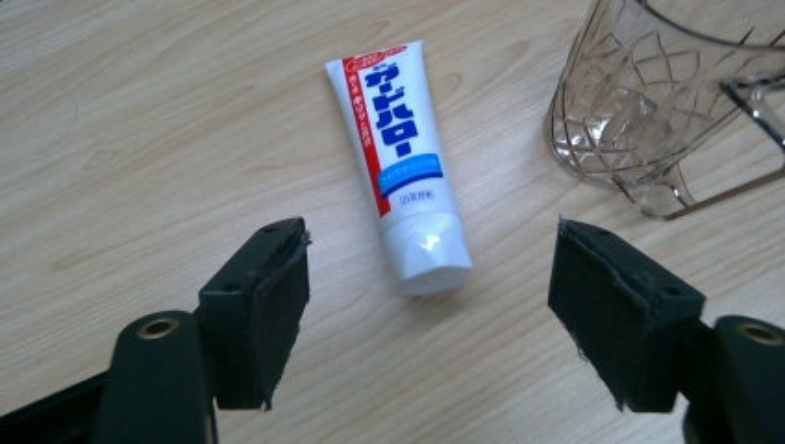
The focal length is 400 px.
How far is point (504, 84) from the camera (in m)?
0.24
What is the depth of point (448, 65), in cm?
25.0
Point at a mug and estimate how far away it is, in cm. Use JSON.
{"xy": [674, 67], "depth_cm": 13.4}
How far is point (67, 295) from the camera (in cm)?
21.4
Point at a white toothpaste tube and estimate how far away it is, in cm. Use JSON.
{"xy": [380, 82], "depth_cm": 22.1}
